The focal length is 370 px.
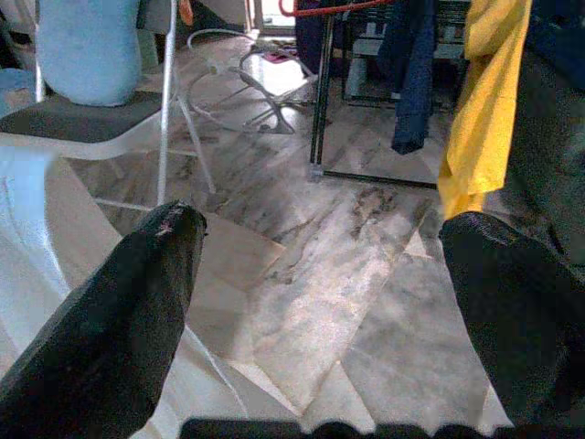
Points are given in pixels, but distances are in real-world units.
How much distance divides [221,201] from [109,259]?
3.712 ft

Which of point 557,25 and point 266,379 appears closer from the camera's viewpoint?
point 266,379

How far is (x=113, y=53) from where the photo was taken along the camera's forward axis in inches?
33.00

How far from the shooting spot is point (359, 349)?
805 mm

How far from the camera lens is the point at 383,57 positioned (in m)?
0.834

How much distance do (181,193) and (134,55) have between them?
46.7 cm

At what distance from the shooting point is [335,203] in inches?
46.20

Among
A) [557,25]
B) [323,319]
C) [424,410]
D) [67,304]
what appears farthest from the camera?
[557,25]

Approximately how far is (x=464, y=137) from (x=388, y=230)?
0.455m

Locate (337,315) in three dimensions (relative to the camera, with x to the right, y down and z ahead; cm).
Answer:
(10.2, 22.9, 86.6)

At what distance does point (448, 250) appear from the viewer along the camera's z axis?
0.341 feet

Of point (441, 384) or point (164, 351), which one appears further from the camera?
point (441, 384)

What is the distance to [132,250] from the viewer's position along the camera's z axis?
0.233ft

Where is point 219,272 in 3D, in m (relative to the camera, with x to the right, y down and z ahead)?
(-0.193, 0.141, 0.964)

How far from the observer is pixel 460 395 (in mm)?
731

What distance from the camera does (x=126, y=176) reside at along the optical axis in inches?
50.31

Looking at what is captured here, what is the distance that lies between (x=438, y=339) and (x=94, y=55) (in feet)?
3.311

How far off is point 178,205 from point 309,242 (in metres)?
0.957

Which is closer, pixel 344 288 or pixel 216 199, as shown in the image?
pixel 344 288

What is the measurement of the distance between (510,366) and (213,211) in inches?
43.67

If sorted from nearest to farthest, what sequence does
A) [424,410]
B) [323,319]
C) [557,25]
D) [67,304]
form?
[67,304] < [424,410] < [323,319] < [557,25]

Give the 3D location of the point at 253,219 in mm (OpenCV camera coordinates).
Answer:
(-121, 4, 1118)

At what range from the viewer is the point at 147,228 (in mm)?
78
